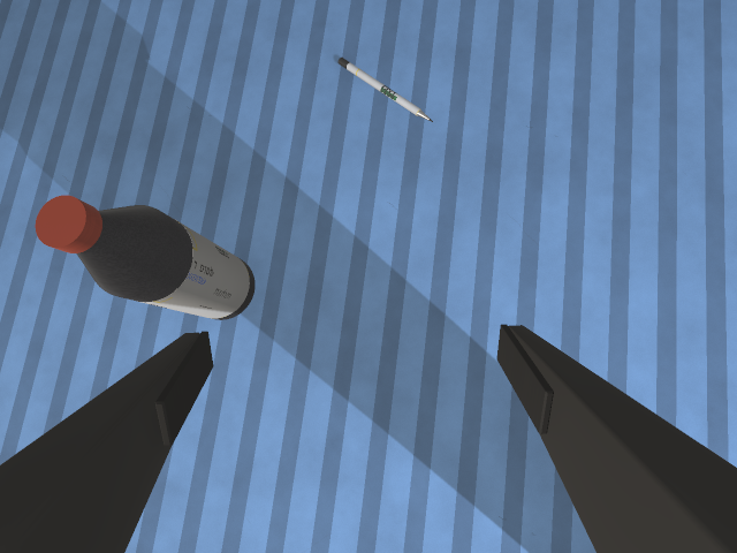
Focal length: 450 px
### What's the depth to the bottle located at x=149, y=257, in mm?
288 millimeters

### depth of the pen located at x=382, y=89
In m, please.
0.465 meters

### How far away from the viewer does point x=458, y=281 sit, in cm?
42.5 centimeters

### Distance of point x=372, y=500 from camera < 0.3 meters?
no

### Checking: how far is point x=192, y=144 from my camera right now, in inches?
19.1 inches

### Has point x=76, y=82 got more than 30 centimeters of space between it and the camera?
yes

